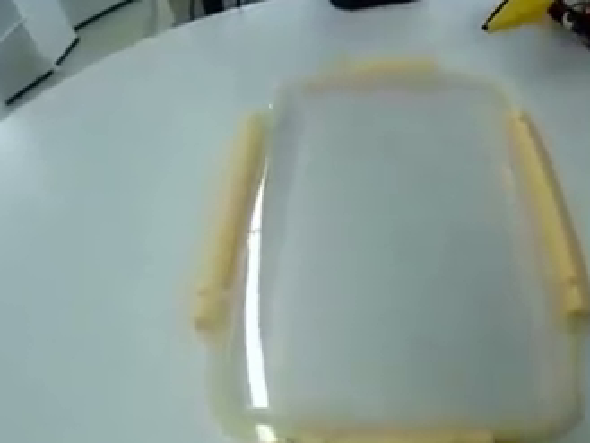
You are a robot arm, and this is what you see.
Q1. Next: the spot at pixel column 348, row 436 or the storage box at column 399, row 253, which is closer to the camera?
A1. It's the spot at pixel column 348, row 436.

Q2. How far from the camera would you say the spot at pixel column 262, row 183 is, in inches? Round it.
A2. Depth: 8in.

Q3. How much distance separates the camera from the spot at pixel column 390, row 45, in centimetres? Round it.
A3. I'd say 26cm.

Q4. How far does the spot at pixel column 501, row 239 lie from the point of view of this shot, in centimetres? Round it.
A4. 15cm or so.

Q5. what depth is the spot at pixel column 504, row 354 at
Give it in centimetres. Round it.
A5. 12cm from the camera.

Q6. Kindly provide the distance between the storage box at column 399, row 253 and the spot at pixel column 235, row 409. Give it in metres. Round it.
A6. My estimate is 0.09m.

